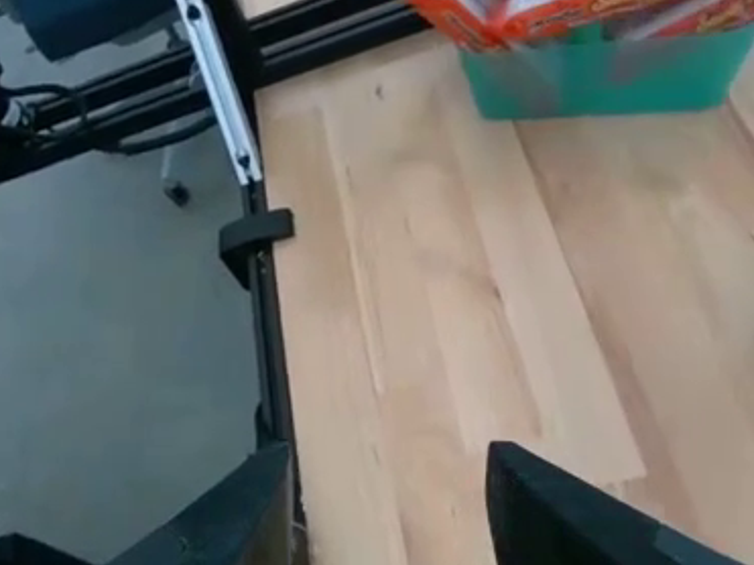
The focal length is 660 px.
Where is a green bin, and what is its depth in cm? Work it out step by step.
Location: (586, 76)
Edges: (468, 77), (741, 64)
Span in the image = √((741 - 468)² + (77 - 64)²) = 273 px
Real span ≈ 17.1 cm
Depth = focal length · real span / span in the image = 660 · 17.1 / 273 = 41.3 cm
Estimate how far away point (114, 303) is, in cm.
171.8
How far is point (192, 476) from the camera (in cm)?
142.6
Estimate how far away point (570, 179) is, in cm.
45.5
